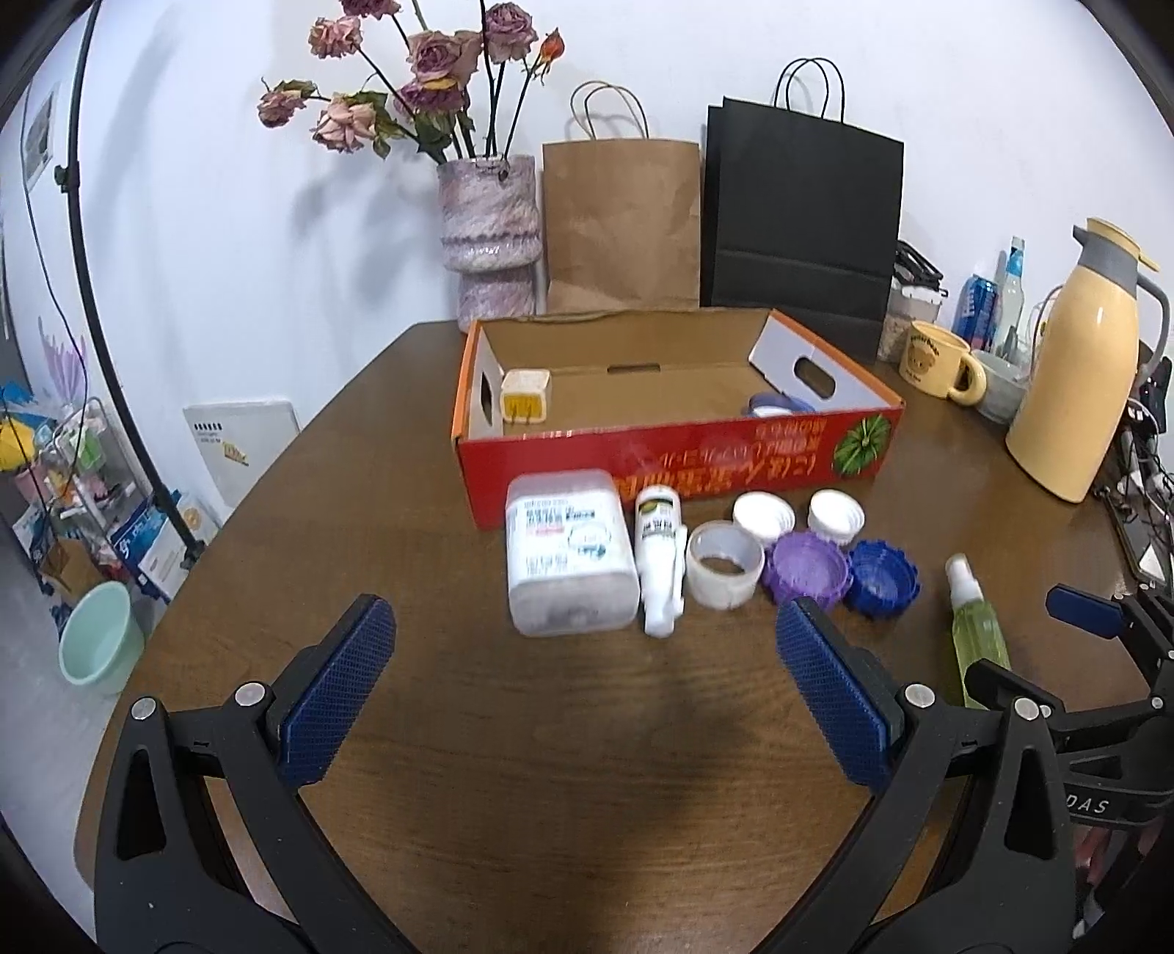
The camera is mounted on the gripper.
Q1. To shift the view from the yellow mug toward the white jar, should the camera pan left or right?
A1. Left

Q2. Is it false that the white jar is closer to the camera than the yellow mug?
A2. No

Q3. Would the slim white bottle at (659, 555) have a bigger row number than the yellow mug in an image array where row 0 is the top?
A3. Yes

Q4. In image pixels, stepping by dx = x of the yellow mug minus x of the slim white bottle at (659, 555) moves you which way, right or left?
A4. Right

